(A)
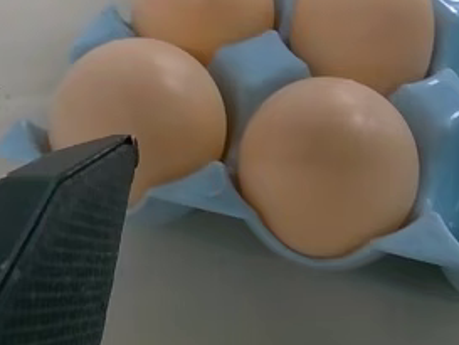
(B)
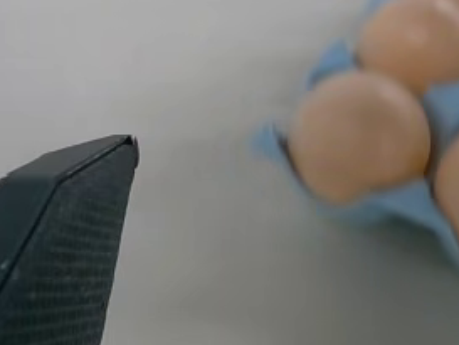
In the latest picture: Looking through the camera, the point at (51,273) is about 3 inches away.
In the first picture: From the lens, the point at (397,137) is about 5 inches away.
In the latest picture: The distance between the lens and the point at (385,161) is 6 inches.
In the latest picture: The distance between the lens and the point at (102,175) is 3 inches.
